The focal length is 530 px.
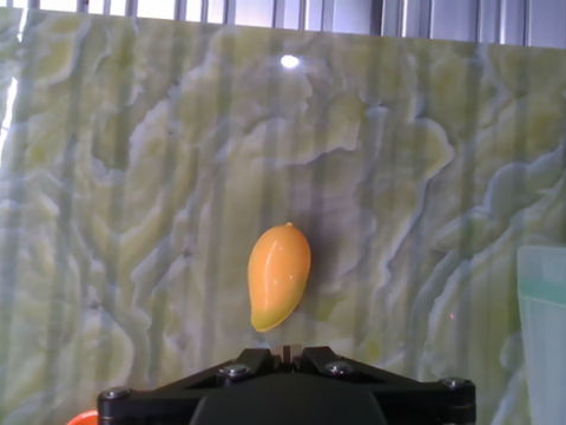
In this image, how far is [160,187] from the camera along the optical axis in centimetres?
42.9

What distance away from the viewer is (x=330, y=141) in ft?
1.402

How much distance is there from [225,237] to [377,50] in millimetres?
195

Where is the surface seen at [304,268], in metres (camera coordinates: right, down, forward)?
(0.016, 0.042, 0.395)

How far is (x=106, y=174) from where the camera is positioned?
43.0cm

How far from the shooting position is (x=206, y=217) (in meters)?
0.427

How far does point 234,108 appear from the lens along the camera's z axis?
1.413 ft

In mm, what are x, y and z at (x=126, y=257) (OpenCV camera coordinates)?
(-124, 36, 427)

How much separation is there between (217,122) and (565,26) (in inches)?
11.59

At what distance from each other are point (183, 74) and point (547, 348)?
0.342 meters

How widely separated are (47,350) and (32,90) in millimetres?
206

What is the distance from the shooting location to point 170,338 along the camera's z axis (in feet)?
1.387

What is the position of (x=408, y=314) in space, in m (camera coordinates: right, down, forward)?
(0.099, 0.080, 0.419)

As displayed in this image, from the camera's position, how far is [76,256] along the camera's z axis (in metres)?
0.427

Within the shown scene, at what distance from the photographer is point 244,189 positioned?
427mm

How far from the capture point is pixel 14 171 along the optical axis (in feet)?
1.416

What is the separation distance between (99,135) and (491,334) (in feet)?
1.144

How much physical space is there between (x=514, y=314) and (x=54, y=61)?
41.8 centimetres
